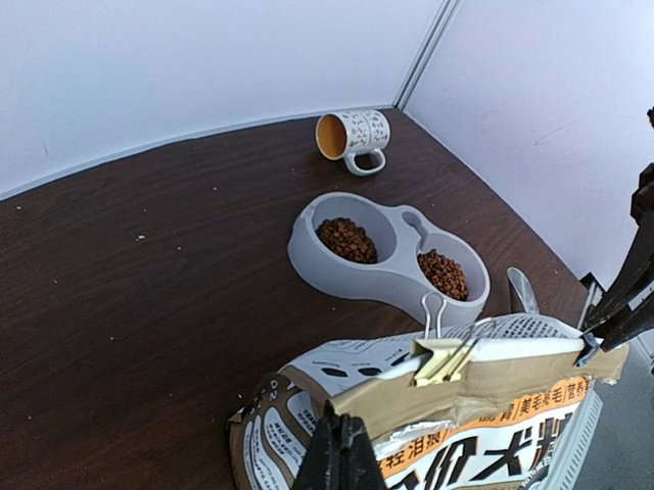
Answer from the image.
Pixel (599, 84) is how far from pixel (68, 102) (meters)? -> ~1.00 meters
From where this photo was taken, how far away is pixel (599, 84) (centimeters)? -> ~54 centimeters
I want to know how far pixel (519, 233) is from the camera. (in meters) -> ~0.71 meters
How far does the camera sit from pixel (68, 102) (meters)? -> ~0.36 meters
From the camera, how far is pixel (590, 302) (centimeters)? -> ~65 centimeters
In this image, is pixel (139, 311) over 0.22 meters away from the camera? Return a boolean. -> True
